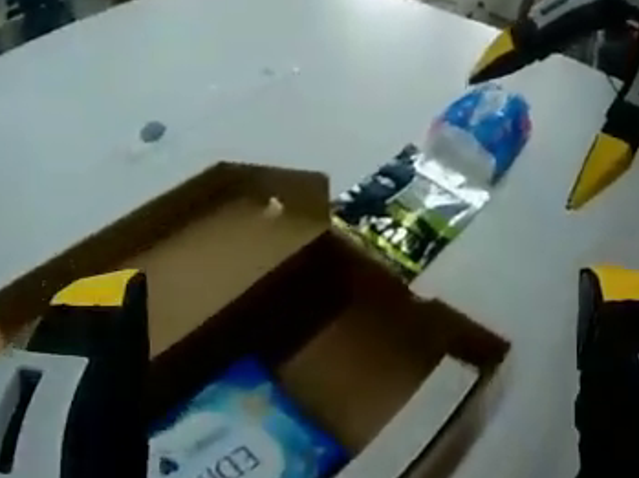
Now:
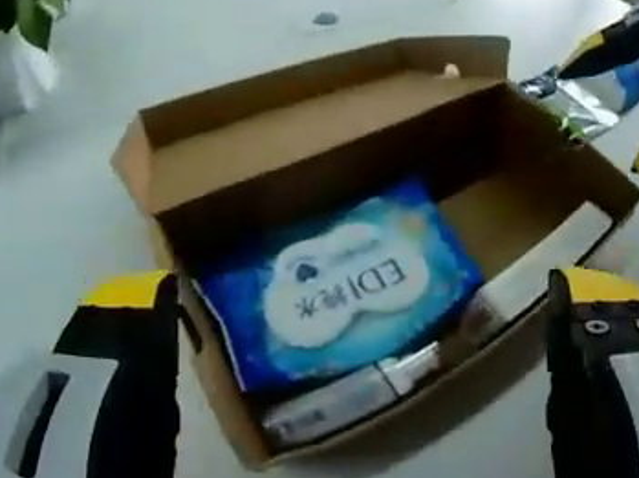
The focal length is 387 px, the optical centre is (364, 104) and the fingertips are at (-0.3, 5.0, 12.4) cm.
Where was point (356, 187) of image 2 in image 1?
[192, 376]
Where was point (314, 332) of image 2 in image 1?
out of view
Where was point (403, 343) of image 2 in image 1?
out of view
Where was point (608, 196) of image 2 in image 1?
[473, 343]
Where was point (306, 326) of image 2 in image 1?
out of view
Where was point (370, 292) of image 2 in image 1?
out of view
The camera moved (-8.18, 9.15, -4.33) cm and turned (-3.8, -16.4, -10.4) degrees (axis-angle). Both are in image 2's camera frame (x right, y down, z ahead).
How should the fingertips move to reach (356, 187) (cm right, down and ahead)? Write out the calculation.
In image 1: (192, 376)
Lens distortion: too large to triangulate
Depth by eye ≈ 27.8 cm
Right of the camera = (x − centre x) × depth ÷ focal length = (356 − 364) × 27.8 ÷ 387 = -0.6 cm
Down from the camera = (y − centre y) × depth ÷ focal length = (187 − 104) × 27.8 ÷ 387 = 6.0 cm
Offset = (right, down, depth) − fingertips = (-0.6, 6.0, 27.8) − (-0.3, 5.0, 12.4) = (-0.3, 1.0, 15.4) cm
Would the fingertips close on that exact spot? no
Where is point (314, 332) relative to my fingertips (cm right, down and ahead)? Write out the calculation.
In image 1: out of view, so can't triangulate
Depth by eye ≈ 20.5 cm
Right of the camera ≈ -3.0 cm
Down from the camera ≈ 13.8 cm
Offset = (right, down, depth) − fingertips = (-3.0, 13.8, 20.5) − (-0.3, 5.0, 12.4) = (-2.7, 8.8, 8.1) cm
Would the fingertips close on that exact spot? no
